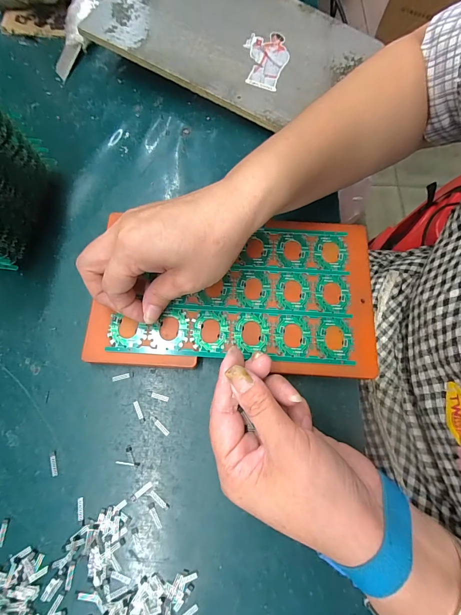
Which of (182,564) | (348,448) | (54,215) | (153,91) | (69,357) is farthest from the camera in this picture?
(153,91)

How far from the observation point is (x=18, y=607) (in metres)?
0.212

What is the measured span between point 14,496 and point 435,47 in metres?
0.467

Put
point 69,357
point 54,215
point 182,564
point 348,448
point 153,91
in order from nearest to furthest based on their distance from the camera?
point 348,448 < point 182,564 < point 69,357 < point 54,215 < point 153,91

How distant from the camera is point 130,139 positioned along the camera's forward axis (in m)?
0.336

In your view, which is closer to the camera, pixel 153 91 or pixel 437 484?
pixel 437 484

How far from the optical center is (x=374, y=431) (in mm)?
286

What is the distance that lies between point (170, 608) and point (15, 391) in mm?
200

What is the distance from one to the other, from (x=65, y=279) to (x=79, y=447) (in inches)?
5.76

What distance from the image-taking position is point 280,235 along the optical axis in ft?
0.924

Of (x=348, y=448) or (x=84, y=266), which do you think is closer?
(x=348, y=448)

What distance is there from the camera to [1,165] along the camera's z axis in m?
0.262

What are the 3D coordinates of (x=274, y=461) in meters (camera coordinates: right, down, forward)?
(0.024, 0.084, 0.168)

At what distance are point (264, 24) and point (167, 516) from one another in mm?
513

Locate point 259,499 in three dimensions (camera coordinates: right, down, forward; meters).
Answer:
(0.016, 0.107, 0.171)

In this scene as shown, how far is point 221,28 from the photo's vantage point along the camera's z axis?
353 mm

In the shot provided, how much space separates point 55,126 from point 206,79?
17.2cm

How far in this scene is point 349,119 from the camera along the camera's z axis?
0.227m

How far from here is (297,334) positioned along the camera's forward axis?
255 millimetres

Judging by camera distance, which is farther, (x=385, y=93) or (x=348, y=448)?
(x=385, y=93)

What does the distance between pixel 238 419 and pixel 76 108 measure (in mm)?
376

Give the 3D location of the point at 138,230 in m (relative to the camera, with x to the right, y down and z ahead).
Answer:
(-0.057, -0.048, 0.191)

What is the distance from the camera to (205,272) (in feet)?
0.683
